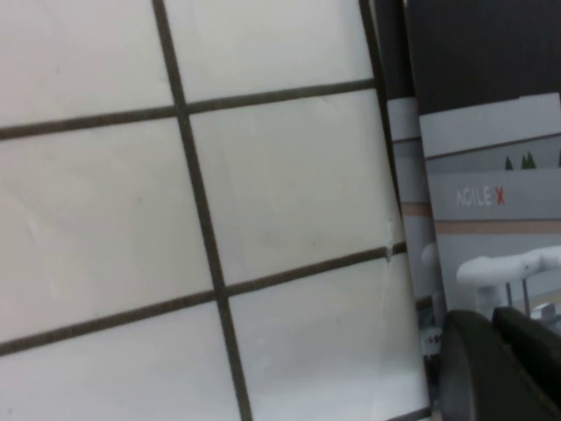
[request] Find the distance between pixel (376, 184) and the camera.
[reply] It's 13.7cm away.
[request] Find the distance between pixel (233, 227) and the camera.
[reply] It's 12.4cm away.
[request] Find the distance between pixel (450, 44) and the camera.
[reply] It's 13.4cm away.
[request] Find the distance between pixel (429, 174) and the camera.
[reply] It's 13.6cm away.
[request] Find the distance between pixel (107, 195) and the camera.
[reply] It's 11.4cm away.
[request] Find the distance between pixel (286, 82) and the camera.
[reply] It's 13.0cm away.
